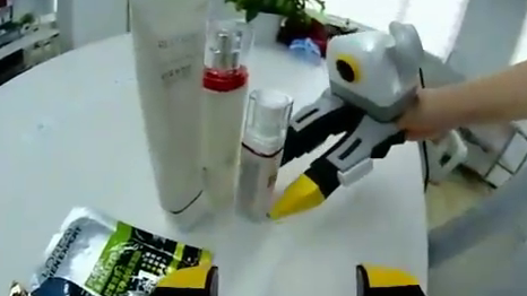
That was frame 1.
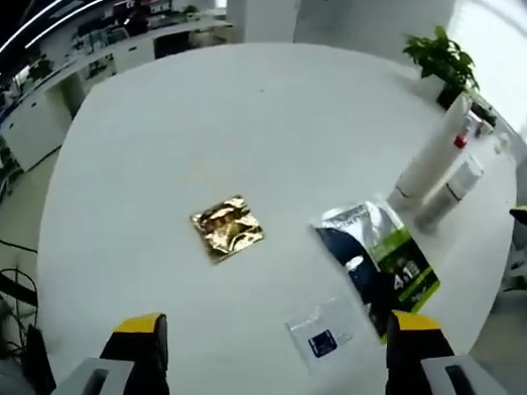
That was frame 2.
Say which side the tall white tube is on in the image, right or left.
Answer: right
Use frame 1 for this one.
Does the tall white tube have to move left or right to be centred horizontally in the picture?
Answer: right
